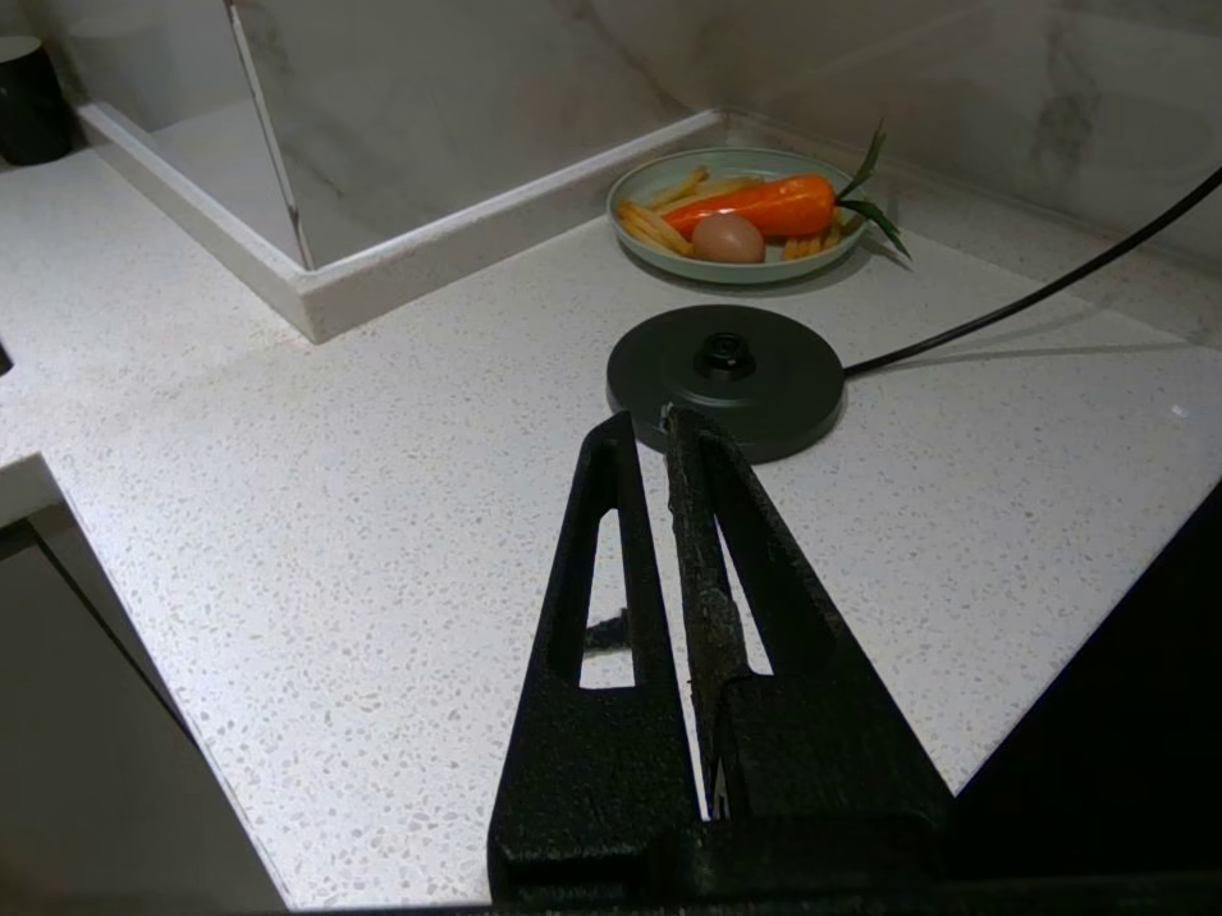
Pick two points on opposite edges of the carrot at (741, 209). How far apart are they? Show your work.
Real size ≈ 12.1 cm
Edges: (664, 216), (835, 202)
Apparent size = sqrt((835 - 664)^2 + (216 - 202)^2) = 172 px
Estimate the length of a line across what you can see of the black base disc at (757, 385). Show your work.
Real size ≈ 13.5 cm
Edges: (608, 366), (842, 396)
Apparent size = sqrt((842 - 608)^2 + (396 - 366)^2) = 236 px
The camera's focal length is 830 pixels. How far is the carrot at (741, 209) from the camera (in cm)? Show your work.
Distance = focal length * real size / apparent size = 830 * 12.1 / 172 = 58.4 cm
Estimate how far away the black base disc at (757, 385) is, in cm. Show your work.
Distance = focal length * real size / apparent size = 830 * 13.5 / 236 = 47.5 cm
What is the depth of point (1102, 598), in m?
0.374
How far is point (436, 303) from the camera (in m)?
0.587
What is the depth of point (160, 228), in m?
0.691
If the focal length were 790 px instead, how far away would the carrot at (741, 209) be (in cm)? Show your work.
Distance = focal length * real size / apparent size = 790 * 12.1 / 172 = 55.6 cm
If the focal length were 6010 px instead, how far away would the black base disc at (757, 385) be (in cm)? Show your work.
Distance = focal length * real size / apparent size = 6010 * 13.5 / 236 = 343.8 cm
